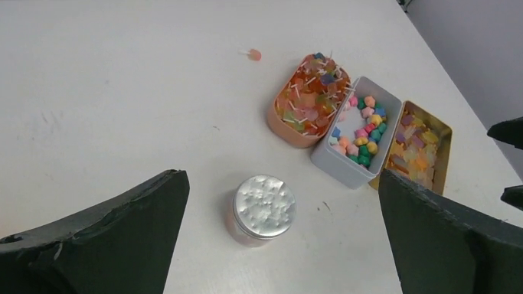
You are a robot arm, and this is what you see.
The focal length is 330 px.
> From this photo, how wide is the round silver lid at [263, 200]?
[A] 80 millimetres
[B] 40 millimetres
A
